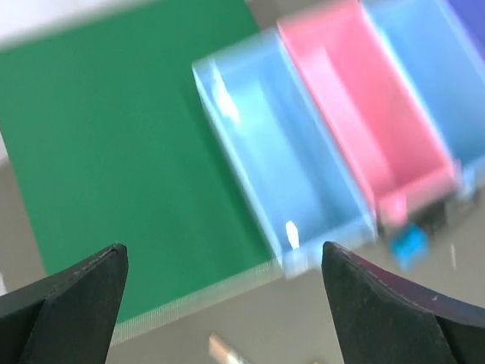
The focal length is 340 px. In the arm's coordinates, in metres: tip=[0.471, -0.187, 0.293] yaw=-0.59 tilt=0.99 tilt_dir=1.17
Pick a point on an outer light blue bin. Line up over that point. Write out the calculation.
Outer light blue bin: at (306, 202)
Going straight down, the gripper lands at: (267, 243)
Offset right in the picture ≈ 0.028 m
Offset up in the picture ≈ 0.038 m
Picture right, in the arm's axes = (cos(yaw), sin(yaw)) = (cos(-0.59), sin(-0.59)) = (0.831, -0.556)
Picture up, in the arm's axes = (-sin(yaw), cos(yaw)) = (0.556, 0.831)
Move = offset right · picture right + offset up · picture up = 0.028 · (0.831, -0.556) + 0.038 · (0.556, 0.831) = (0.044, 0.016) m
Target = tip + move = (0.471, -0.187) + (0.044, 0.016) = (0.515, -0.171) m
Length of the move = √(0.044² + 0.016²) = 0.047 m
Lined up already (within 0.02 m)? 0.047 ≥ 0.02, so no
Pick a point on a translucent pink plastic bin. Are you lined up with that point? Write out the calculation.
Translucent pink plastic bin: at (400, 162)
Going straight down, the gripper lands at: (267, 243)
Offset right in the picture ≈ 0.112 m
Offset up in the picture ≈ 0.072 m
Picture right, in the arm's axes = (cos(yaw), sin(yaw)) = (cos(-0.59), sin(-0.59)) = (0.831, -0.556)
Picture up, in the arm's axes = (-sin(yaw), cos(yaw)) = (0.556, 0.831)
Move = offset right · picture right + offset up · picture up = 0.112 · (0.831, -0.556) + 0.072 · (0.556, 0.831) = (0.133, -0.002) m
Target = tip + move = (0.471, -0.187) + (0.133, -0.002) = (0.604, -0.189) m
Length of the move = √(0.133² + (-0.002)²) = 0.133 m
Lined up (within 0.02 m)? 0.133 ≥ 0.02, so no
